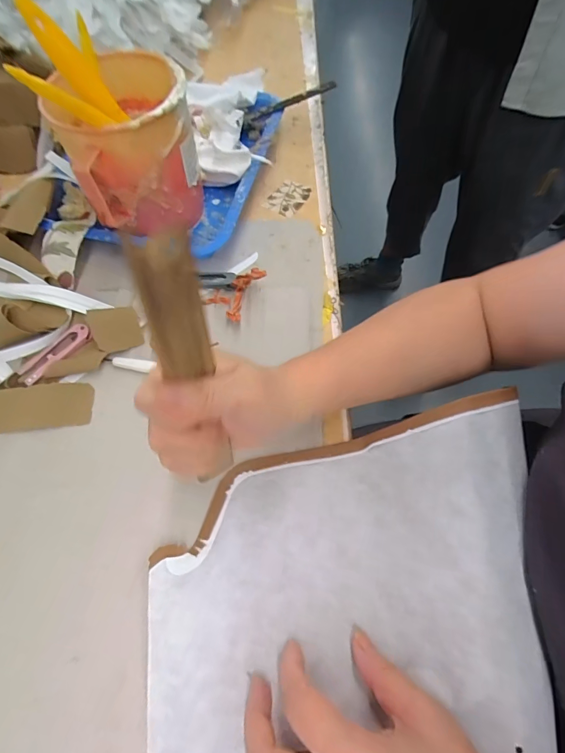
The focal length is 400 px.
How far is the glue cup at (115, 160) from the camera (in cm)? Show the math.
Endpoints: (140, 49), (140, 235)
Real span ≈ 18.0 cm
Span in pixels = 235 − 49 = 186 px
Distance = focal length × real span / span in pixels = 400 × 18.0 / 186 = 38.7 cm
